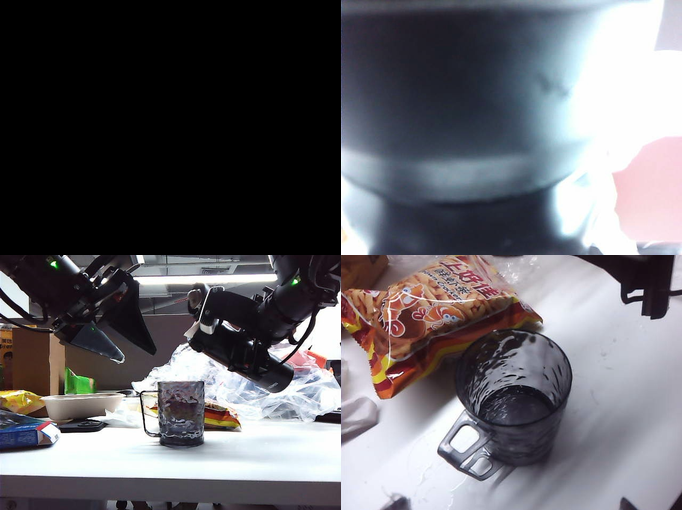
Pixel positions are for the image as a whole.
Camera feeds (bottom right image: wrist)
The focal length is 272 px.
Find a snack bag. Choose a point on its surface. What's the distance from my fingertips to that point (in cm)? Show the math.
Where the fingertips would meet: pixel (510, 508), depth ~ 9.5 cm
Snack bag: pixel (431, 311), depth ~ 24.2 cm
Ahead = object depth - fingertip depth = 24.2 - 9.5 = 14.7 cm
Right of the fingertips ~ -8.5 cm
Down from the fingertips ~ -11.5 cm
Distance = sqrt(ahead**2 + right**2 + down**2) = sqrt(14.7**2 + (-8.5)**2 + (-11.5)**2) = 20.5 cm
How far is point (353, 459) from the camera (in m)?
0.243
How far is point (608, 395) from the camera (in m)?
0.284
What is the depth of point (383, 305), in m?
0.237
